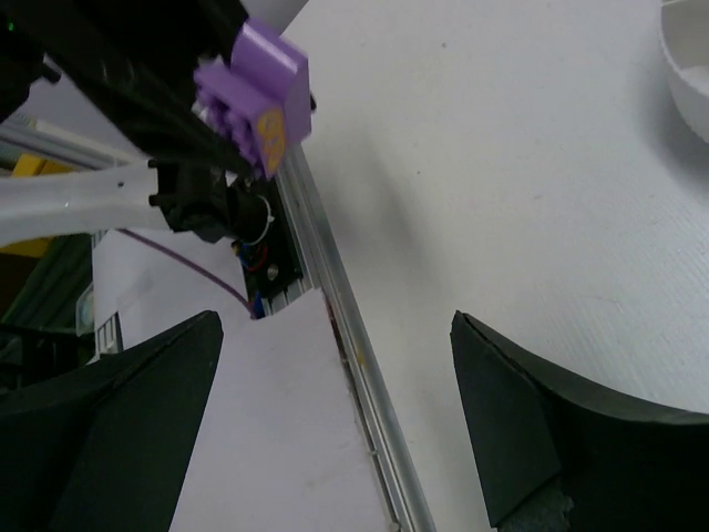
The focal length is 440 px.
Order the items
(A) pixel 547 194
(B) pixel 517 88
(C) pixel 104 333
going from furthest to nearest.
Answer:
(C) pixel 104 333 → (B) pixel 517 88 → (A) pixel 547 194

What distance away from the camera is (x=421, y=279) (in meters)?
0.412

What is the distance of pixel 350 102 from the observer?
51.6 centimetres

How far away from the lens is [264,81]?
0.190 metres

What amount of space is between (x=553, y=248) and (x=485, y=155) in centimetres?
10.7

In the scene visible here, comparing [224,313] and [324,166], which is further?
[224,313]

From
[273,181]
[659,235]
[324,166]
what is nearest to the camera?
[659,235]

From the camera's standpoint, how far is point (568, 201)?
13.20 inches

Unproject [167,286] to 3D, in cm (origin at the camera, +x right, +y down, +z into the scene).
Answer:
(-31.9, 2.4, 73.7)

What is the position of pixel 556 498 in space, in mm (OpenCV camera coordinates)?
(35, 39, 74)

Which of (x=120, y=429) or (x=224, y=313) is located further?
(x=224, y=313)

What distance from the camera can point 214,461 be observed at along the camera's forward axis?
1.869ft

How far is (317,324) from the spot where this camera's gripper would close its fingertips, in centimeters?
34.3

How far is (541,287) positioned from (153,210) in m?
0.378

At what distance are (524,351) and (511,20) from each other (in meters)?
0.394

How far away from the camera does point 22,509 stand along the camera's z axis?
2.54 inches

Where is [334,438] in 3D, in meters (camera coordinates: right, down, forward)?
(-0.021, 0.170, 0.445)

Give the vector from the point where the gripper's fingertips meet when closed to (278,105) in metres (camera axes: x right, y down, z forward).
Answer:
(-0.027, -0.090, 0.042)

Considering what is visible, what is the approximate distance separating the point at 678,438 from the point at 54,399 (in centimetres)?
9.0

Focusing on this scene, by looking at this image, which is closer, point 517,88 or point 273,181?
point 517,88

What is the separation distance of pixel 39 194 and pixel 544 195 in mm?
477

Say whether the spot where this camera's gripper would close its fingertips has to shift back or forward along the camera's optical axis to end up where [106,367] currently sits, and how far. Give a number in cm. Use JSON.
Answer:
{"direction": "back", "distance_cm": 5.6}

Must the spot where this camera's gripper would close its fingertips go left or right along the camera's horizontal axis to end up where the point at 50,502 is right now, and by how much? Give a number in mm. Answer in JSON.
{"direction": "left", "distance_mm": 42}

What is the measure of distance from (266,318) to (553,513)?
19.44 inches

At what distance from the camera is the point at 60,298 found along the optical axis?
9.969ft

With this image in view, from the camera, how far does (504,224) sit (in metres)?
0.366

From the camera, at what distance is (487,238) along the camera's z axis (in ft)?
1.229
